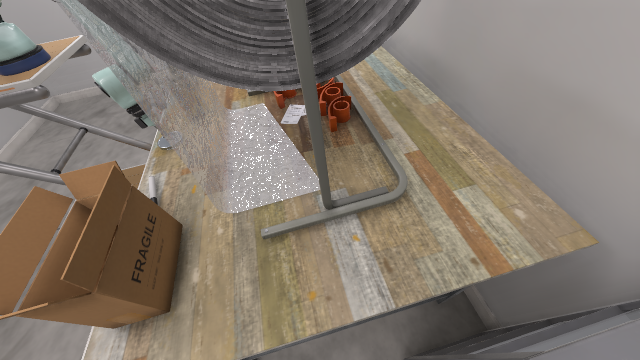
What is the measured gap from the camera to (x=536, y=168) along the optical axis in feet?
2.021

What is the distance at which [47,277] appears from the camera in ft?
1.233

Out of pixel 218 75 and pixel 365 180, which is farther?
pixel 365 180

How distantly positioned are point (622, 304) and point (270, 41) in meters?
0.842

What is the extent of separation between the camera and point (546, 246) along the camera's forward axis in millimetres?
468

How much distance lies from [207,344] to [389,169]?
0.573m

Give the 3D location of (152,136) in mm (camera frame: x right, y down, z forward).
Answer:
(-1613, -419, 2180)

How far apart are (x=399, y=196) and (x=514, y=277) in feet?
2.003

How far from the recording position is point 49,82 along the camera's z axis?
105.00 inches

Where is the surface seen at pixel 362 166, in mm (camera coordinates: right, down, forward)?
(123, -39, 657)

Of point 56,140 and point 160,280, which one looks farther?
point 56,140

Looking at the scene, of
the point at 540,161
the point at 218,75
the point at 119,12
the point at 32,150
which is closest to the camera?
the point at 119,12

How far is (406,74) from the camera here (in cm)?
93.7

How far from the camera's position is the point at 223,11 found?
0.291 metres

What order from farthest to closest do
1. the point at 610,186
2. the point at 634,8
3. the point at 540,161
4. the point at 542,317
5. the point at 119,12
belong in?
1. the point at 542,317
2. the point at 540,161
3. the point at 610,186
4. the point at 634,8
5. the point at 119,12

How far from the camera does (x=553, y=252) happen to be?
460 mm

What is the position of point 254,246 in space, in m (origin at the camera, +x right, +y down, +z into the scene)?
(-0.156, 0.159, 0.541)

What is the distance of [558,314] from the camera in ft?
2.187

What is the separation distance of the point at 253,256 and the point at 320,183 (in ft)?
0.768

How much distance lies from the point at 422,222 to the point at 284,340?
381 millimetres

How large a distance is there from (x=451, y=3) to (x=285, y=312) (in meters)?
1.020

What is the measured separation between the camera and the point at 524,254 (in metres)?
0.463

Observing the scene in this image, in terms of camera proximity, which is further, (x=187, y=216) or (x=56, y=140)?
(x=56, y=140)
